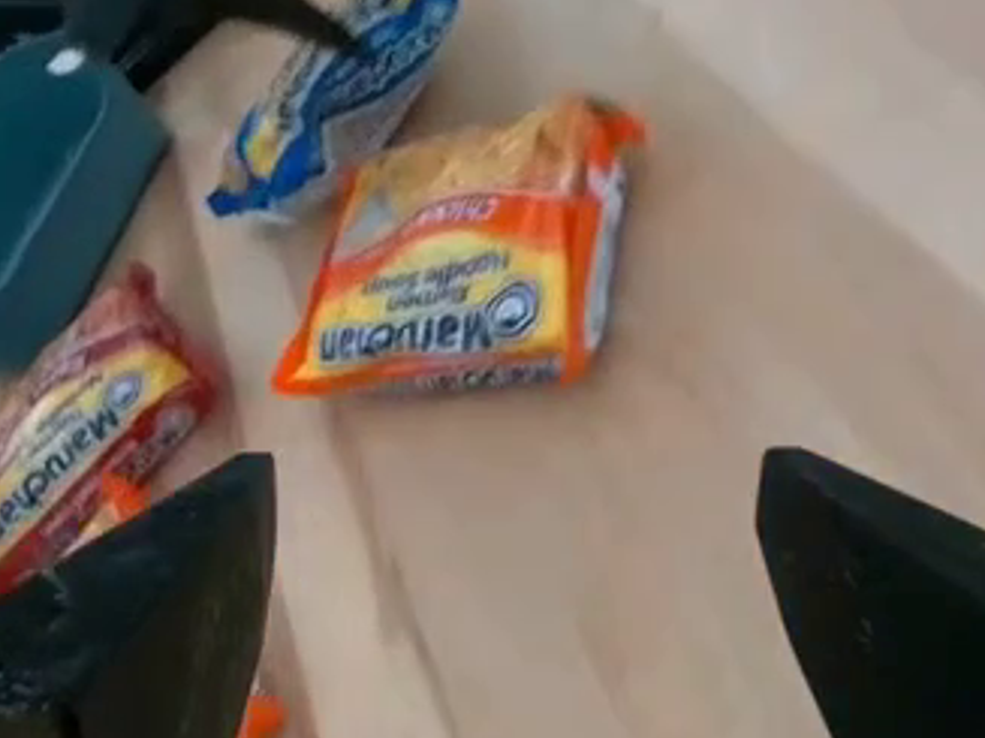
If air were blown at the blue-and-yellow noodle packet seen at (332, 109) from the photo's middle outward, which way would the blue-and-yellow noodle packet seen at (332, 109) be pushed, left or right? left
If objects in the photo were listed from top to bottom, which of the orange-yellow packet seen at (459, 302) or the blue-and-yellow noodle packet seen at (332, 109) would come earlier? the blue-and-yellow noodle packet
If you had to nudge the blue-and-yellow noodle packet seen at (332, 109) into the gripper's reach, which direction, left or right, in the camera frame would you nudge it? right
